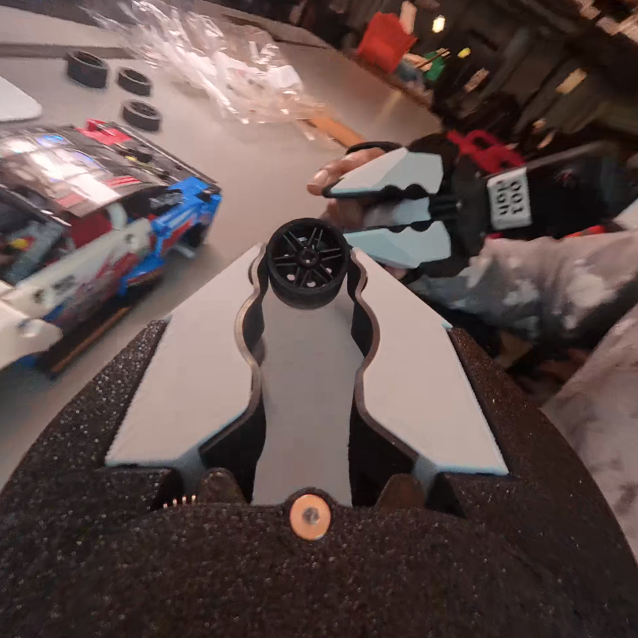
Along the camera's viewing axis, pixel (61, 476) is 6 cm out.
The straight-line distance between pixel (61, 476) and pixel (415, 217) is 23 cm.
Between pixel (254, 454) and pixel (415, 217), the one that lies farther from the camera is pixel (415, 217).
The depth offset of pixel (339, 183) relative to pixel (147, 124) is -21 cm.
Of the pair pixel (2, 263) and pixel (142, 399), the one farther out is pixel (2, 263).
